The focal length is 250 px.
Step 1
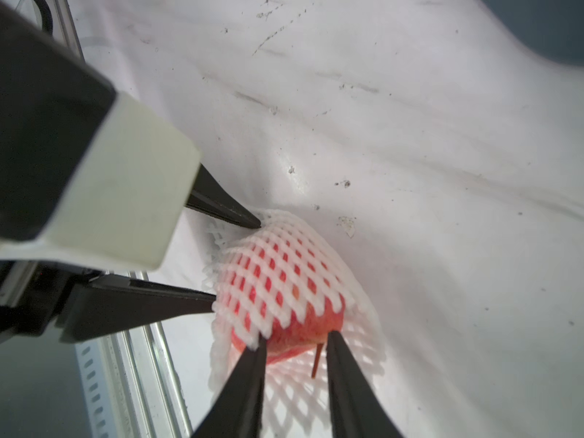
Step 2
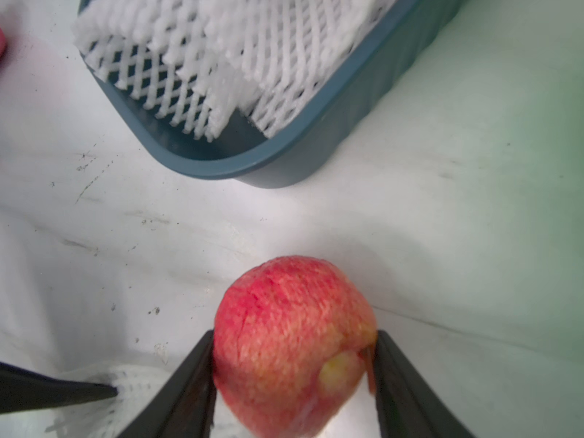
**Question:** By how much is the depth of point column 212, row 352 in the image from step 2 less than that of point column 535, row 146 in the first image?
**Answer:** 1.0 inches

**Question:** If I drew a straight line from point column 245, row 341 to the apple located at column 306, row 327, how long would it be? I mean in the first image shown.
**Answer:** 0.9 inches

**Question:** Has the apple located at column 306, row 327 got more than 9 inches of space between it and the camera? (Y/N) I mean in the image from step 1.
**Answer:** N

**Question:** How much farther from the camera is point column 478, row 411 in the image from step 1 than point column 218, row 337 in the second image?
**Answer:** 1.3 inches

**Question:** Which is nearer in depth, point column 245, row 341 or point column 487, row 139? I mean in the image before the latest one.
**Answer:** Point column 245, row 341

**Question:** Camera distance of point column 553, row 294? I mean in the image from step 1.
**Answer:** 4.3 inches

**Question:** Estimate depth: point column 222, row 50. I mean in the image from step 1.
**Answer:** 7.9 inches

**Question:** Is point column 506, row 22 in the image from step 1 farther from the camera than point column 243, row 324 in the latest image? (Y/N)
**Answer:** Y

